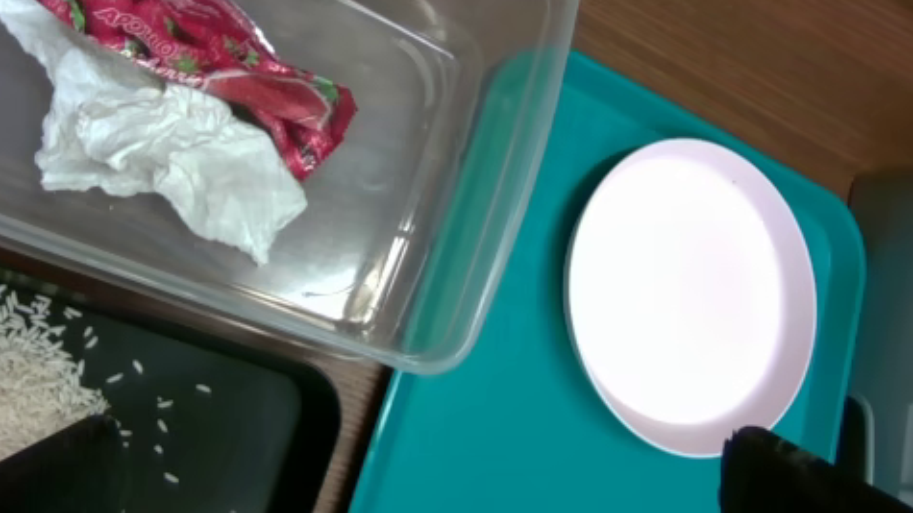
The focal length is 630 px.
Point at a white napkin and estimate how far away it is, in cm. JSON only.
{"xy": [145, 135], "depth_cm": 25.7}
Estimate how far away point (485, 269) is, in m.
0.23
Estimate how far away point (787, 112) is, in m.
0.45
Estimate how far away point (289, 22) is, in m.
0.32
